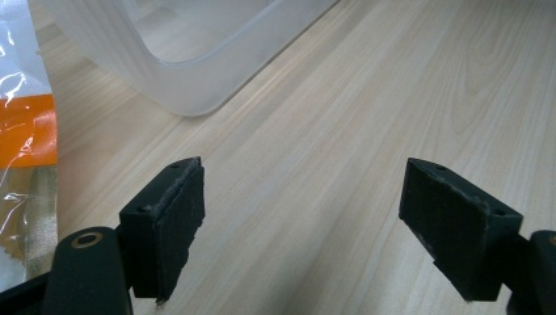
Could you estimate how far point <462, 190> is from the camera in millimetres? Digits only.
73
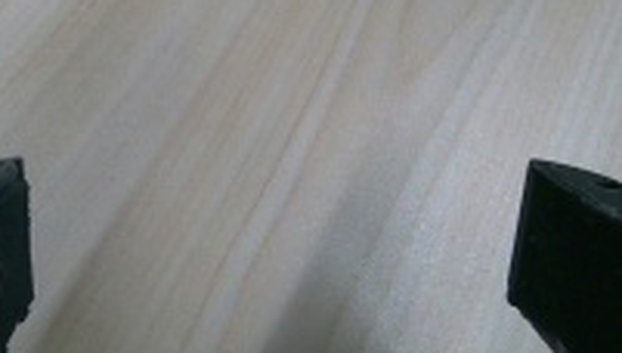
Could you estimate how far point <323, 323> is from the camera in millimetres? Digits only.
130
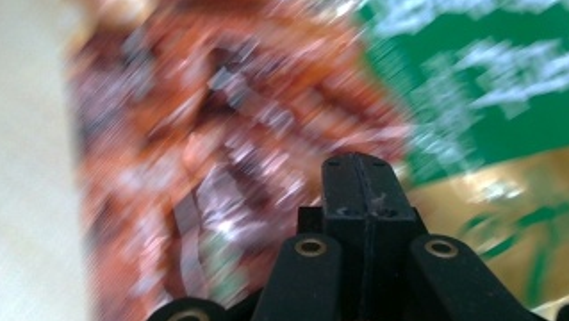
Could you estimate how far point <40, 77> is from the camera in millimetres? Digits only.
146
